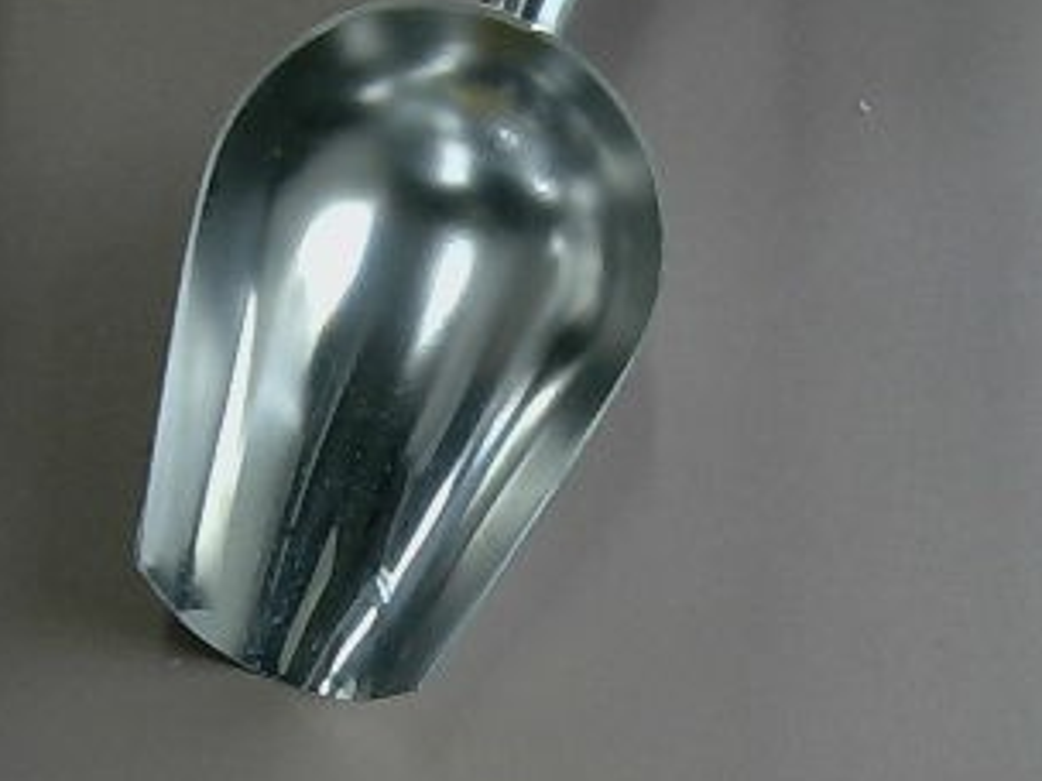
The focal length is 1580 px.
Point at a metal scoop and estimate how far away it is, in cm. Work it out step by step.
Position in the image: (419, 275)
Endpoints: (208, 183), (654, 290)
Span in pixels = sqrt((654 - 208)^2 + (290 - 183)^2) = 459 px
True span: about 9.5 cm
Depth = focal length * true span / span in pixels = 1580 * 9.5 / 459 = 32.7 cm
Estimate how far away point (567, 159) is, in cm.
33.2
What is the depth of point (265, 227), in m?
0.33
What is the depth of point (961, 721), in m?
0.36
